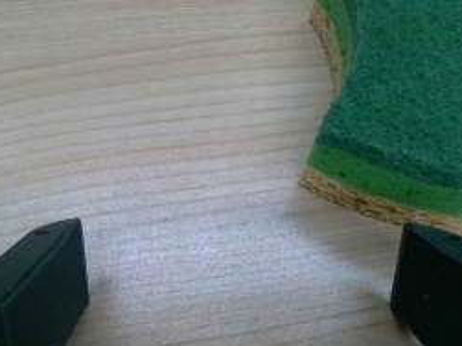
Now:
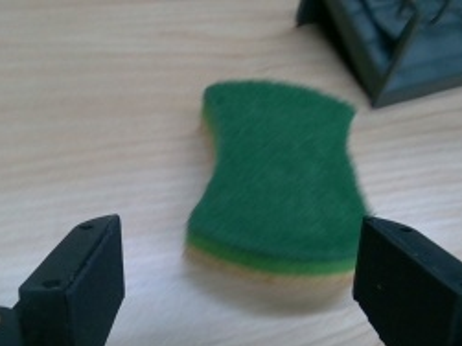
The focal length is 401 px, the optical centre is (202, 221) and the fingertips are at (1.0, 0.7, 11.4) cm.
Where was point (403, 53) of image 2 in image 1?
out of view
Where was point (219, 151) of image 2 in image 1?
[359, 32]
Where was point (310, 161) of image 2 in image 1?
out of view
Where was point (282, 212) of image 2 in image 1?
out of view
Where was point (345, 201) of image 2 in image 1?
out of view
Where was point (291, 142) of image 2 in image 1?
out of view
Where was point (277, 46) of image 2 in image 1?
out of view
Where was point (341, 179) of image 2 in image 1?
out of view
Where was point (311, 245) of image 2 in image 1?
out of view
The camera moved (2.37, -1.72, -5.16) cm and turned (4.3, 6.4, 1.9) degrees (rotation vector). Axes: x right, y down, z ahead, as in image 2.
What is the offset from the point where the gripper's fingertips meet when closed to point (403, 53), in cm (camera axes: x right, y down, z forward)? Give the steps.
In image 1: out of view, so can't triangulate
Estimated depth ≈ 22.4 cm
Right of the camera ≈ 11.4 cm
Down from the camera ≈ -9.5 cm
Offset = (right, down, depth) - fingertips = (11.4, -9.5, 22.4) - (1.0, 0.7, 11.4) = (10.4, -10.2, 11.0) cm
Would closing now pinch that exact spot? no
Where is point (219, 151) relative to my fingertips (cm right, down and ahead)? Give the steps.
In image 1: (359, 32)
Lens distortion: small
With the camera's turn undone = (359, 32) rotated by (-4.3, -6.4, -1.9) degrees = (300, 69)
Shift in y = 69 - 151 = -82 px
Pixels from centre = 69 - 221 = -152 px
Depth = (focal length · move down - pixels from centre · move ahead) / shift = (401 · (-1.72) - (-152) · (-5.16)) / (-82) = (-689.72 - 784.32) / (-82) = -1474.04 / (-82) = 18.0 cm
Right of the camera = (x - centre x) · depth / focal length = (219 - 202) · 18.0 / 401 = 0.8 cm
Down from the camera = (y - centre y) · depth / focal length = (151 - 221) · 18.0 / 401 = -3.1 cm
Offset = (right, down, depth) - fingertips = (0.8, -3.1, 18.0) - (1.0, 0.7, 11.4) = (-0.2, -3.8, 6.6) cm
Would closing now pinch that exact spot? no
